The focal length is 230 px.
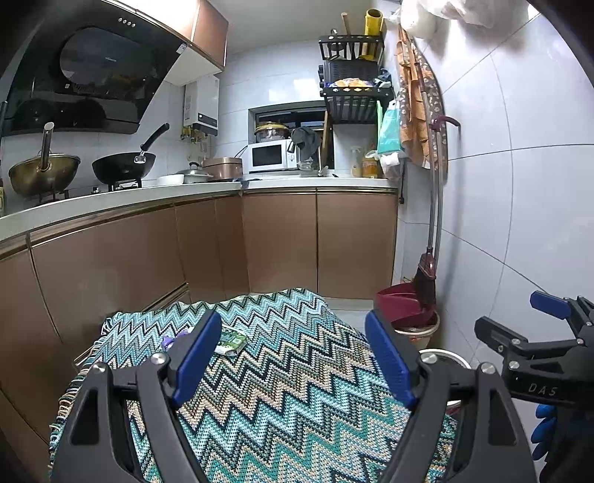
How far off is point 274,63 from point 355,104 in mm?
1003

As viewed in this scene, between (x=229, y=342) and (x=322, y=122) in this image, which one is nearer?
(x=229, y=342)

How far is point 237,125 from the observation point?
5.672 ft

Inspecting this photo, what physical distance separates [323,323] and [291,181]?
36.56 inches

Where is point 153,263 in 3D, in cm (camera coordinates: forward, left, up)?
(66.1, 47.0, -4.4)

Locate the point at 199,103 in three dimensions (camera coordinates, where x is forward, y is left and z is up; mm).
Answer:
(1353, 718, 1114)

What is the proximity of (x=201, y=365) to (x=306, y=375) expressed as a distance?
31.2 cm

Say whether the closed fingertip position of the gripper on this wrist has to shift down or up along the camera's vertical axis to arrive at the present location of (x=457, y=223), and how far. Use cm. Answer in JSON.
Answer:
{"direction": "up", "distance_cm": 13.7}

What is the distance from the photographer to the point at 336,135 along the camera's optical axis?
5.246 feet

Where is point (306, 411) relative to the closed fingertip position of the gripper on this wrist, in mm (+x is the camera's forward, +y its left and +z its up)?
(139, -18, -198)

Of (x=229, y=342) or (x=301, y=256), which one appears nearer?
(x=229, y=342)

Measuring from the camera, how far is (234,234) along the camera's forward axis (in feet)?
4.140

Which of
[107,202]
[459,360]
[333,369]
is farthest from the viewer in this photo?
[459,360]

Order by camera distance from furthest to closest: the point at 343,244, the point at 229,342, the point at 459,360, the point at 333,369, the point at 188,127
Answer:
the point at 188,127, the point at 343,244, the point at 459,360, the point at 229,342, the point at 333,369

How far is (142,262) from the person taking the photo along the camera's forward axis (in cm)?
60.7

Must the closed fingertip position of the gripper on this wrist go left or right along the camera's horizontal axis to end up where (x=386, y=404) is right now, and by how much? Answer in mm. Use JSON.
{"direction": "right", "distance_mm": 138}

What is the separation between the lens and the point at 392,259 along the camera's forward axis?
123.8 centimetres

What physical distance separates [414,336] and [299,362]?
525 millimetres

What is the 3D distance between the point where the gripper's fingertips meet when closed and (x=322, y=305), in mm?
447

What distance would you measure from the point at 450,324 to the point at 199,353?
0.934m

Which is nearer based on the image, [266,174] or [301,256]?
[301,256]

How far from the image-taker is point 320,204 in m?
1.238

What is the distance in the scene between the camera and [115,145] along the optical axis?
2.850 feet

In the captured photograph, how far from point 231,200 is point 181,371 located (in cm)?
121.5

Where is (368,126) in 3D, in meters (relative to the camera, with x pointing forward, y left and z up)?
(1.523, -0.582, 0.965)

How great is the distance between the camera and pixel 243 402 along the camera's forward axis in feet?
0.935

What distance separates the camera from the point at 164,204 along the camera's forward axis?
69.8 centimetres
